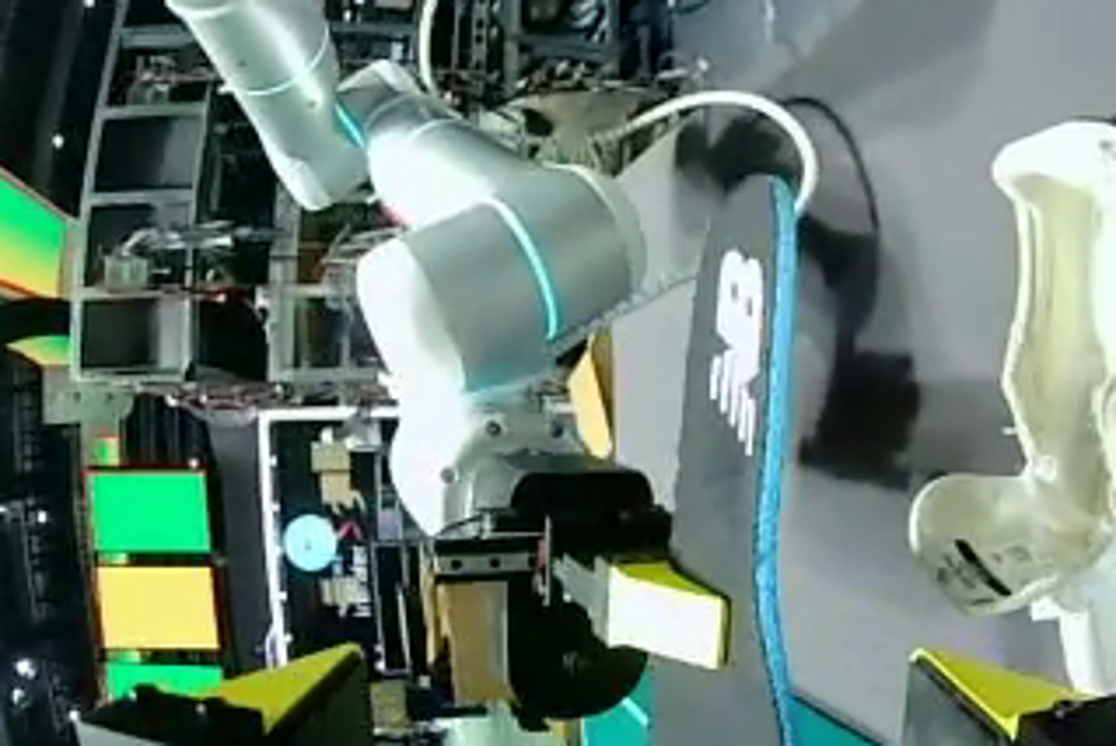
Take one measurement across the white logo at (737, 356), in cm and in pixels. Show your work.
True span ≈ 4.8 cm
Edge pixels: (733, 424), (743, 256)
Span in the image = √((743 − 733)² + (424 − 256)²) = 168 px
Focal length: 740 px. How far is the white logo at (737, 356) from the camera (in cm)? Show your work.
Depth = focal length × true span / span in the image = 740 × 4.8 / 168 = 21.1 cm
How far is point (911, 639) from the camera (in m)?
0.501
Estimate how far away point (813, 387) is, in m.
0.618
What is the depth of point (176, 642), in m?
5.343
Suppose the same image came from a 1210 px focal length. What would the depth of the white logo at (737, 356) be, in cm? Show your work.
Depth = focal length × true span / span in the image = 1210 × 4.8 / 168 = 34.6 cm
